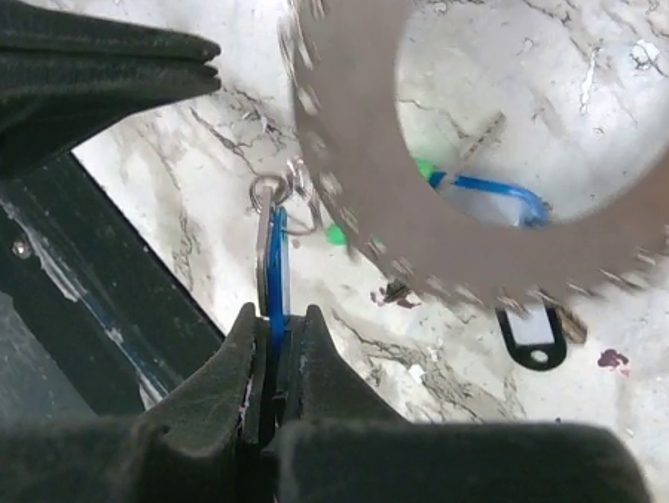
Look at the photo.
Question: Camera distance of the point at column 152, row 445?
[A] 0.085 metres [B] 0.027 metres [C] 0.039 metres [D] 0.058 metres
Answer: [C]

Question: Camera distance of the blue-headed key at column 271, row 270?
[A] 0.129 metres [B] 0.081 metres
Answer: [A]

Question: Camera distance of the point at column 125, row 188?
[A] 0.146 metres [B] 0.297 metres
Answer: [B]

